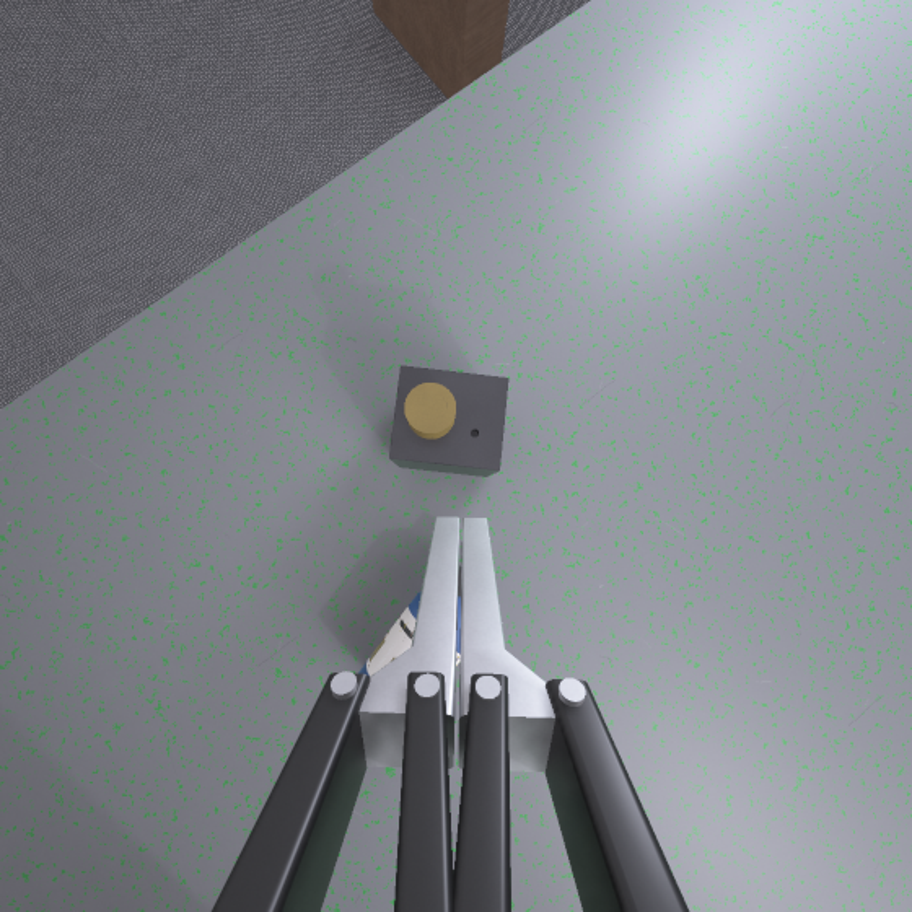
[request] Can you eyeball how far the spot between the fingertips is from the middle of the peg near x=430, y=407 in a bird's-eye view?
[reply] 6.3 cm
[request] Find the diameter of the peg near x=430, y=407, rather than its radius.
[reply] 2.8 cm
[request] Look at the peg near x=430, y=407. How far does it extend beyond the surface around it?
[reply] 2.1 cm
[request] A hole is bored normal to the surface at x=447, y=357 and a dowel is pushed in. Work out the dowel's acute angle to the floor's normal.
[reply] 0 degrees
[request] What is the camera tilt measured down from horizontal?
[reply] 84 degrees
